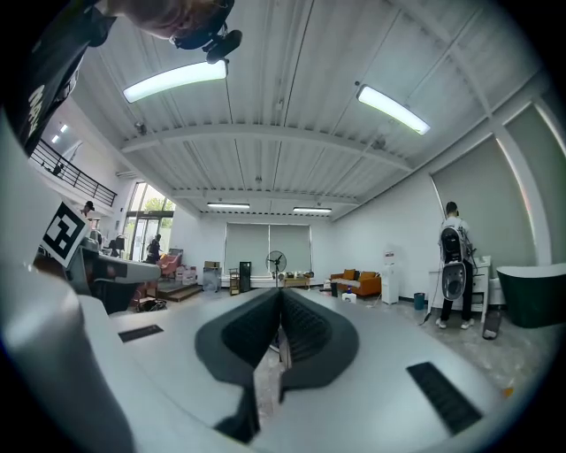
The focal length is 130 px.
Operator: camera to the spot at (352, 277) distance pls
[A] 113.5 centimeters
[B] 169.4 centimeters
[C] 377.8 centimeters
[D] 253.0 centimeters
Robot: C
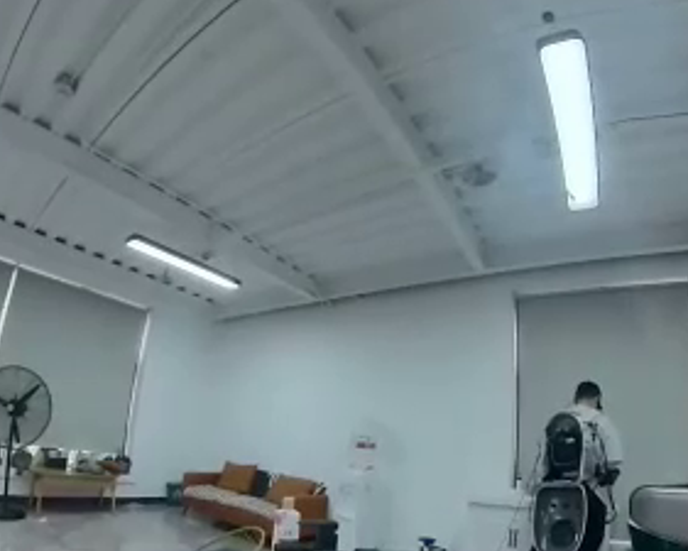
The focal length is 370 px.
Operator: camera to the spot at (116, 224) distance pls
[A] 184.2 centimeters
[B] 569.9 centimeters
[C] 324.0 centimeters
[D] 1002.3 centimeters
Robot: C
